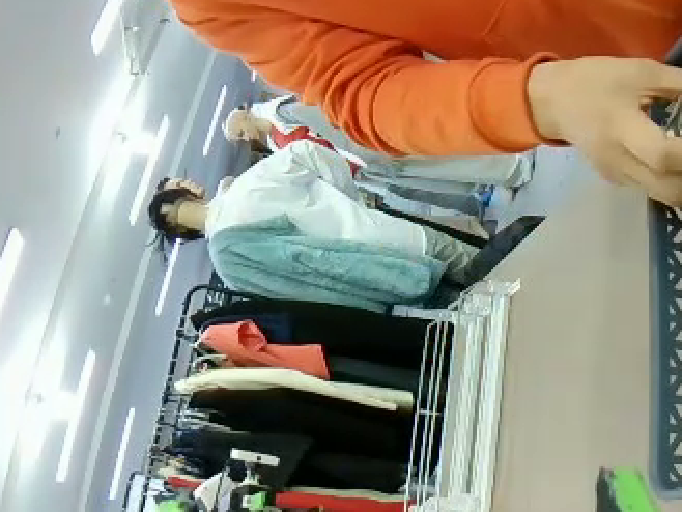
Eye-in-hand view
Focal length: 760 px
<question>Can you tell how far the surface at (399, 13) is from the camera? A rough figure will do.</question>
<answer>642 mm</answer>
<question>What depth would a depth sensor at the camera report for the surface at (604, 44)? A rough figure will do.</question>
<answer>640 mm</answer>
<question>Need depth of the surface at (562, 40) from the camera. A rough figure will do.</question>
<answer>641 mm</answer>
